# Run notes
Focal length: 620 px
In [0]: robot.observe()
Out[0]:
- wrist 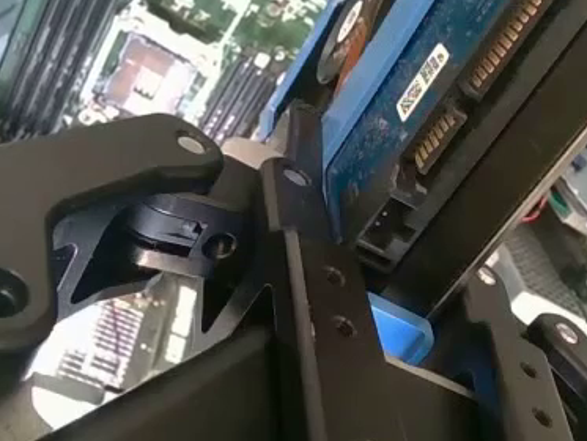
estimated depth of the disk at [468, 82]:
9.8 cm
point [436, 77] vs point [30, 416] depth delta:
3.9 cm
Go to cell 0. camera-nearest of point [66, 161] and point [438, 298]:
point [66, 161]
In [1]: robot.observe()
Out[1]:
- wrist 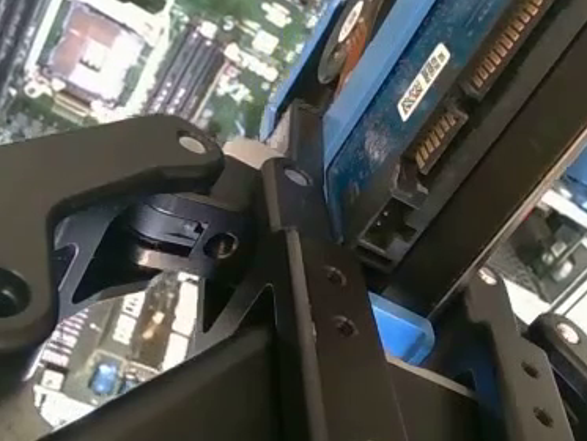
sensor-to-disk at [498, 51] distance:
9.5 cm
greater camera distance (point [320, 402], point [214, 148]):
point [214, 148]
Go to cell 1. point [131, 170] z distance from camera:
8.9 cm
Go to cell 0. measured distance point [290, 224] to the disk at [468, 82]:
3.7 cm
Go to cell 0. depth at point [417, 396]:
8.6 cm
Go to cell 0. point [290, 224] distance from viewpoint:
9.7 cm
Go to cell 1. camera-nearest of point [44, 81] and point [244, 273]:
point [244, 273]
